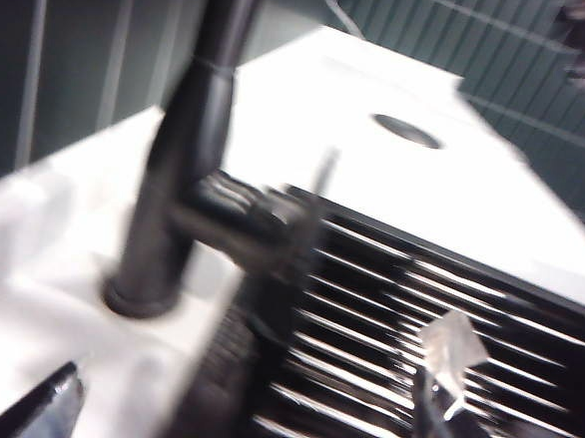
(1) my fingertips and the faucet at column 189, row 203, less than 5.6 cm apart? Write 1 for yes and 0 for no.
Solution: 0
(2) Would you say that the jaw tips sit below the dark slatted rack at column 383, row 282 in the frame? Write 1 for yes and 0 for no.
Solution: 1
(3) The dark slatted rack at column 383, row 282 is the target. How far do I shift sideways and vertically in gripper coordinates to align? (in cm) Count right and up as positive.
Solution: +10.3, -21.1
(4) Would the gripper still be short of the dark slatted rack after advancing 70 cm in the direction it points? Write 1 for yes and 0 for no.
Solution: 0
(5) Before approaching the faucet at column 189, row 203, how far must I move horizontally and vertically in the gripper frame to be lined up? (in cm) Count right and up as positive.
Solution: -3.8, -2.5
